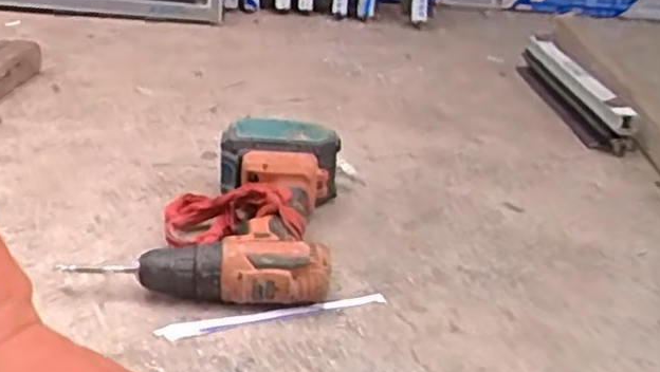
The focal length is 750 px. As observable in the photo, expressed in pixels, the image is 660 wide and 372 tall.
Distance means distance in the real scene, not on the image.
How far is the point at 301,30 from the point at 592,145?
836 mm

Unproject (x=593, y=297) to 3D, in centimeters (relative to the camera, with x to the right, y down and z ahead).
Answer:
(21.6, 9.1, 62.0)

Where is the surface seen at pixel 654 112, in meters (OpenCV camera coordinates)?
(0.373, -0.084, 0.877)

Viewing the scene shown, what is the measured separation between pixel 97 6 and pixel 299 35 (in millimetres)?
454

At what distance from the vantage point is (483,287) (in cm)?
65.6

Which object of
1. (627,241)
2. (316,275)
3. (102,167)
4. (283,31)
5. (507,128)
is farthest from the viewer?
(283,31)

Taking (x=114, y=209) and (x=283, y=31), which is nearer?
(x=114, y=209)

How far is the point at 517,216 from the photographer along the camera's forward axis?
2.569 feet

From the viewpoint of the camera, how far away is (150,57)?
1332 mm

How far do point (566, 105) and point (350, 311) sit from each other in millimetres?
607

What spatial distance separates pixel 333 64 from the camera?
1399 mm

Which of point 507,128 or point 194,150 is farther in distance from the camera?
point 507,128

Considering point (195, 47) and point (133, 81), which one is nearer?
point (133, 81)

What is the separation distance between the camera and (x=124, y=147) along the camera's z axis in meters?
0.897

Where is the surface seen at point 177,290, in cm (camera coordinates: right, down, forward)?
(-12.4, 8.4, 60.5)

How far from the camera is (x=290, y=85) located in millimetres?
1208

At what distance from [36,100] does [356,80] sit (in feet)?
1.695

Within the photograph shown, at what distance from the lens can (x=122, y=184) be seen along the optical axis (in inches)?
31.84

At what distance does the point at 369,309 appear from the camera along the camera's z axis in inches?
24.30

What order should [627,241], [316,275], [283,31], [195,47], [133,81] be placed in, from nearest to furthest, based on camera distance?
[316,275], [627,241], [133,81], [195,47], [283,31]

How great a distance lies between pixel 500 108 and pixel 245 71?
1.467ft

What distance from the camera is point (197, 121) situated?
1010 millimetres

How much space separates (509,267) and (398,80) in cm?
66.7
